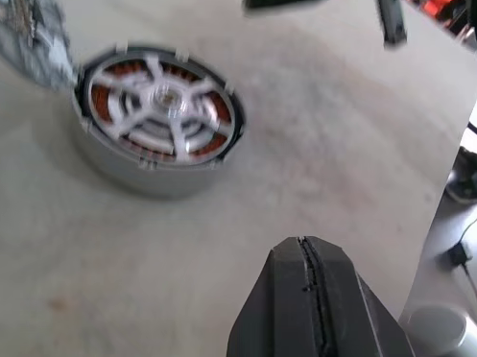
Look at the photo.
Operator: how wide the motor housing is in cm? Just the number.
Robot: 8.5
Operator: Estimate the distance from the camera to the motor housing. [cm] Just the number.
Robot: 20.7
